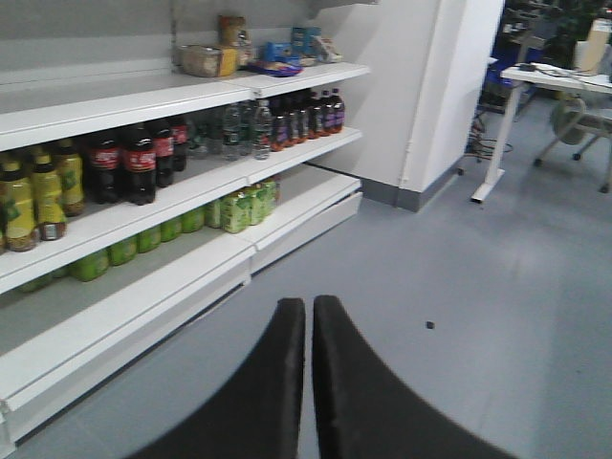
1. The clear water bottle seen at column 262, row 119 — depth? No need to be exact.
1742 mm
